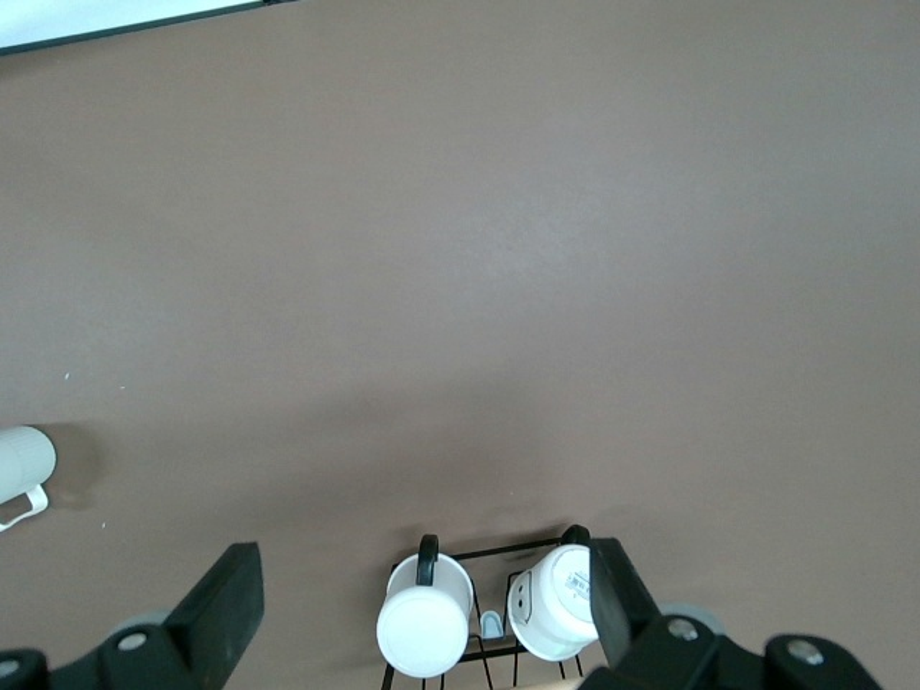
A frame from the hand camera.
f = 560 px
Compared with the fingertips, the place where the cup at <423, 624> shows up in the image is lower.
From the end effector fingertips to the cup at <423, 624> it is 39.9 cm.
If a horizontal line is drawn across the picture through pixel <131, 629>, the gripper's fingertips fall above it.
